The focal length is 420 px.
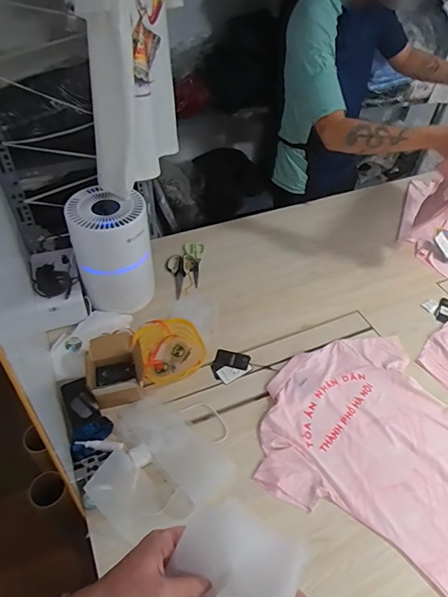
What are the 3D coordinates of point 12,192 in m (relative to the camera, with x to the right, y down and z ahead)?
(-0.581, -0.290, 1.154)

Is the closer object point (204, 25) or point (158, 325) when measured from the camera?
point (158, 325)

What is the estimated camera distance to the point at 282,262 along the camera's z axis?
1.35m

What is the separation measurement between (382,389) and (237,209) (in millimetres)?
1655

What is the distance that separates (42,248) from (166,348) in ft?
1.78

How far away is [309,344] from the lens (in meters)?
1.14

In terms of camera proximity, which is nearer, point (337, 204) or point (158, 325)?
point (158, 325)

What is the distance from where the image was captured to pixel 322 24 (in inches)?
44.60

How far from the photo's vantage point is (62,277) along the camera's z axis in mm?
1125

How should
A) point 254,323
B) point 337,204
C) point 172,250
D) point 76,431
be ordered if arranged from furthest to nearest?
point 337,204, point 172,250, point 254,323, point 76,431

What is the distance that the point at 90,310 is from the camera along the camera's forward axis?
115.4 centimetres

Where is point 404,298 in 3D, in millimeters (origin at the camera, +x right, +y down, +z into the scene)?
(549, 1, 1273)

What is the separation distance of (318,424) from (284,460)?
0.409 feet

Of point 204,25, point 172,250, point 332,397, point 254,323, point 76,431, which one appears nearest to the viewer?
point 76,431

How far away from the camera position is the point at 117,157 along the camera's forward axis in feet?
3.31

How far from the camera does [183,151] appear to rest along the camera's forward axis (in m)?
2.27

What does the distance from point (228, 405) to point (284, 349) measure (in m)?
0.22

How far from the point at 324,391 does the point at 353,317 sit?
272mm

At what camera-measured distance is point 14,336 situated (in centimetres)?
112.0

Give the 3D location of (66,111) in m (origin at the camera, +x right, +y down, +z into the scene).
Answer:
(-0.365, -0.434, 0.973)

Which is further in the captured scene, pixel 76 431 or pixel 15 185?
pixel 15 185

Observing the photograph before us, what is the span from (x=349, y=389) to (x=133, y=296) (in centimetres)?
62.0

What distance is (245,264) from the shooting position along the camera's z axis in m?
1.33
